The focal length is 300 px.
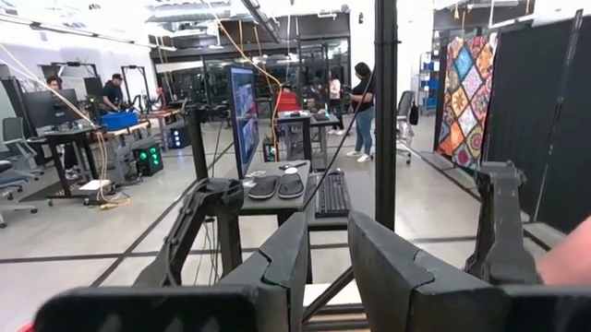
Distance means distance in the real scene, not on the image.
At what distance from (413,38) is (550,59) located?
9.294 feet

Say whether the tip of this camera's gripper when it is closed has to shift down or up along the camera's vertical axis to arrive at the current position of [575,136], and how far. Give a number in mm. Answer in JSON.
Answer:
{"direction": "up", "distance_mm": 279}

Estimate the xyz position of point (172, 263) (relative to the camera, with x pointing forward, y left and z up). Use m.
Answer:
(0.529, 0.223, -0.168)

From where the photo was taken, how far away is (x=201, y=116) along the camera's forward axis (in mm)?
1224

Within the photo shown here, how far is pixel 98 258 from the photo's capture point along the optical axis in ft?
8.93

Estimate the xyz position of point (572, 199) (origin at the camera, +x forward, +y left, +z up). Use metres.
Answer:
(2.419, -2.241, -0.250)

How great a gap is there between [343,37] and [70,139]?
4.48m

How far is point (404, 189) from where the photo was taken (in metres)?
3.74

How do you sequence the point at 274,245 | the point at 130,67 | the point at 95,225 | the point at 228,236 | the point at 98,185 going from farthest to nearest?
the point at 130,67
the point at 98,185
the point at 95,225
the point at 228,236
the point at 274,245

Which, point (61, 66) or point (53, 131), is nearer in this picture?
point (53, 131)

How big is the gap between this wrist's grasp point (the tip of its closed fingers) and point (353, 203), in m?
1.22

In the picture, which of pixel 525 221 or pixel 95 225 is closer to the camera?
pixel 525 221

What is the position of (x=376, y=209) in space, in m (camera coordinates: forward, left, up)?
(0.680, -0.178, -0.093)

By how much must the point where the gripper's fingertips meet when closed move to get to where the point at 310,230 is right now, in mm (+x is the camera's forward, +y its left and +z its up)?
(1090, -41, -225)

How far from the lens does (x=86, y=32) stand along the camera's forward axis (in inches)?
189.02

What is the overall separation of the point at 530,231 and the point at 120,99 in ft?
19.64

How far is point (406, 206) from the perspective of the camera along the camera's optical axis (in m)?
3.32

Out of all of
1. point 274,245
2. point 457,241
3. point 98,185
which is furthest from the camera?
point 98,185

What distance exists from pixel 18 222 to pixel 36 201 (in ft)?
1.76

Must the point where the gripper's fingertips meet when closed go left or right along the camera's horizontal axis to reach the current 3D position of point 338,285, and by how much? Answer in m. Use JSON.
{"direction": "right", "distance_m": 0.090}

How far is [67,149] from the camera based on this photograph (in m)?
4.21

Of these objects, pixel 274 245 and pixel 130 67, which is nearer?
pixel 274 245

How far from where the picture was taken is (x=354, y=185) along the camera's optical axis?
59.13 inches

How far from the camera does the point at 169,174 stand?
4.92m

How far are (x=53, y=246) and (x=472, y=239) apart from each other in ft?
13.18

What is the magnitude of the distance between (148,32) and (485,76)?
17.622 ft

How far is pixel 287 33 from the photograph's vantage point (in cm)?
526.1
